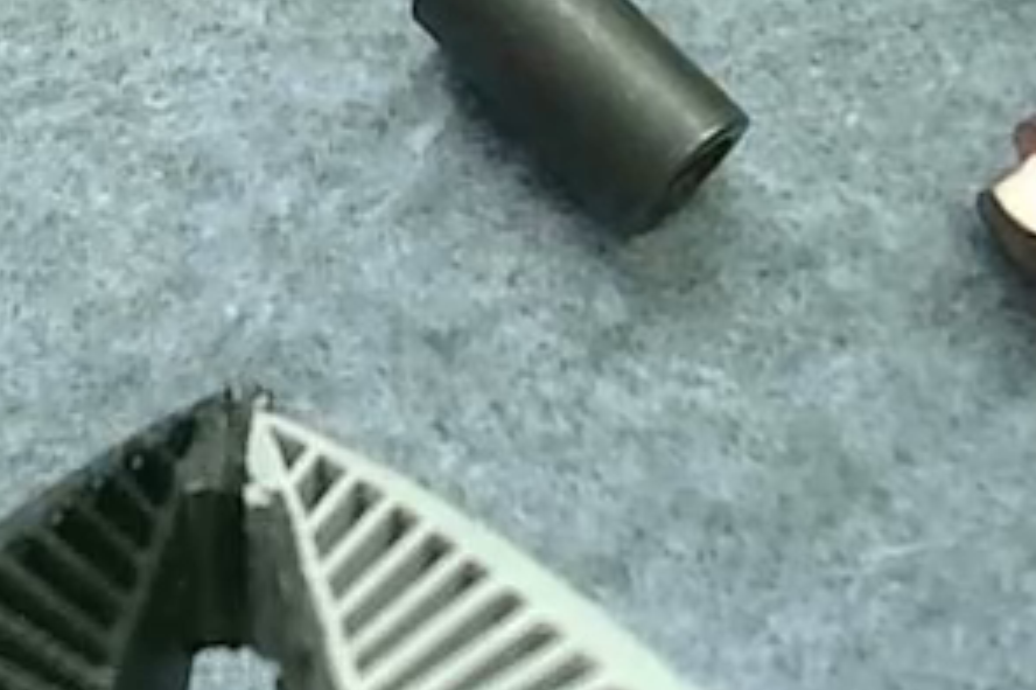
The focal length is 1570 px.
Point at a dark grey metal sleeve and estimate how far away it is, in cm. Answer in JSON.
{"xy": [561, 57], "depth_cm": 16.0}
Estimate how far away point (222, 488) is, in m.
0.12
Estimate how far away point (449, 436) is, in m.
0.16
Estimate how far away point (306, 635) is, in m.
0.11
